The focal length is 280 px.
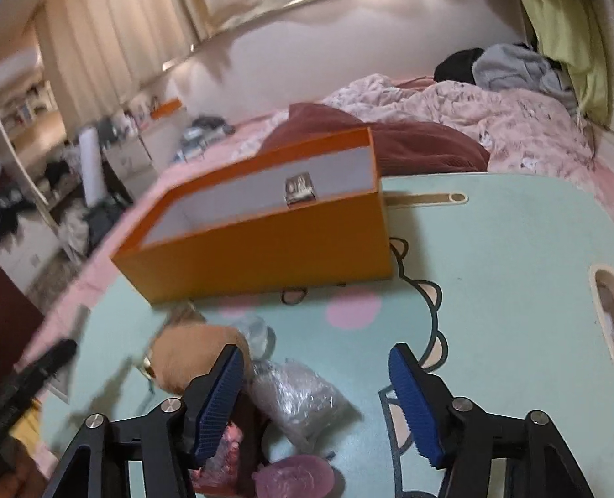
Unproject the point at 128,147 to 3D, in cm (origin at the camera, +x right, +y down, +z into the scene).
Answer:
(-97.2, -58.1, 124.3)

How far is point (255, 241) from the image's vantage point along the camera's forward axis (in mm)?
175

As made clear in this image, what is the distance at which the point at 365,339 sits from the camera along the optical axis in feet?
0.504

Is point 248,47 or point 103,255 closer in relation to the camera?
point 103,255

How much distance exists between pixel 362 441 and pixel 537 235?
0.192 metres

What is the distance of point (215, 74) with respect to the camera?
1.272 metres

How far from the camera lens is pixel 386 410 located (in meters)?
0.117

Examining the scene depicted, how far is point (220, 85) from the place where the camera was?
1.319 meters

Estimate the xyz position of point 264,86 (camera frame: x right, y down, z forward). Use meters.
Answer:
(-0.224, -0.854, 1.282)

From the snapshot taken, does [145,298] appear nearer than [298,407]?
No

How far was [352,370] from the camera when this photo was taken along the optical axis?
0.461 feet

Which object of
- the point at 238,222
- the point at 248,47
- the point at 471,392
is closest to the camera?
the point at 471,392

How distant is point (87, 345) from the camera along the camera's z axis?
0.243 meters

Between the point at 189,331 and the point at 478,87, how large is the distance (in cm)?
107.4

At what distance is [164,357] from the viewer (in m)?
0.114

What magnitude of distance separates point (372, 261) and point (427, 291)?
0.040m

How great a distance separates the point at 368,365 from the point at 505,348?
78 mm

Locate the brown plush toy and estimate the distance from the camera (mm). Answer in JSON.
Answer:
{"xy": [188, 354], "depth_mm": 113}
